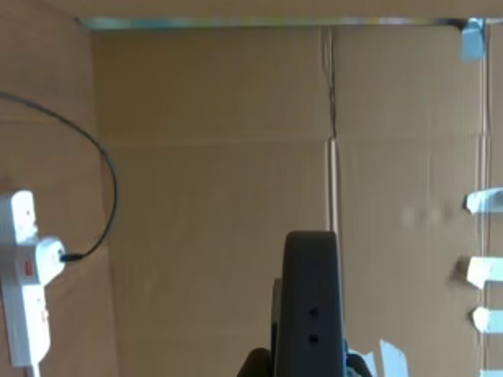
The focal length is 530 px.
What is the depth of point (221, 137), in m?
0.992
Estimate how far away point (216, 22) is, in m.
0.961
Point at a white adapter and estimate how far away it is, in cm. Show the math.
Position in the image: (28, 253)
Opposite edges: (22, 191), (43, 357)
Size in the image = √((43 − 22)² + (357 − 191)²) = 167 px
True size ≈ 20.4 cm
Distance from the camera = focal length × true size ÷ size in the image = 530 × 20.4 ÷ 167 = 64.7 cm
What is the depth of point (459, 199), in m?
1.047
